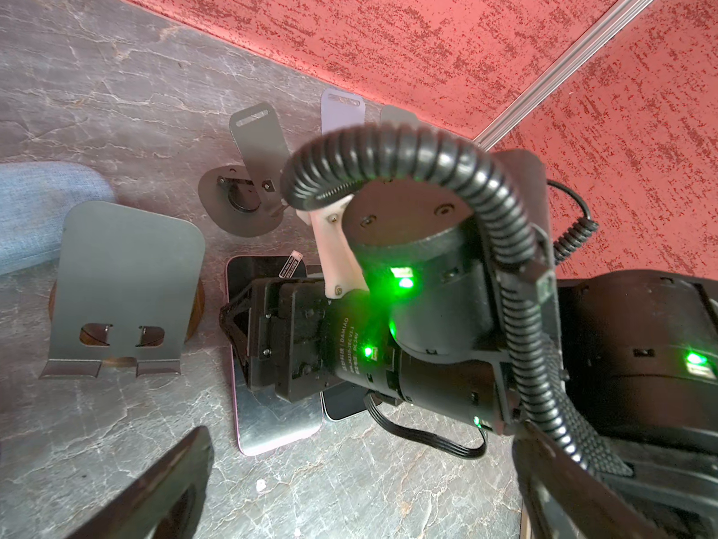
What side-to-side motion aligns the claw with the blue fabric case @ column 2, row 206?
Left 22.3 cm
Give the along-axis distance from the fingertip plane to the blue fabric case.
12.6 cm
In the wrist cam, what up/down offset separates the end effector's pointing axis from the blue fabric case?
Up 3.5 cm
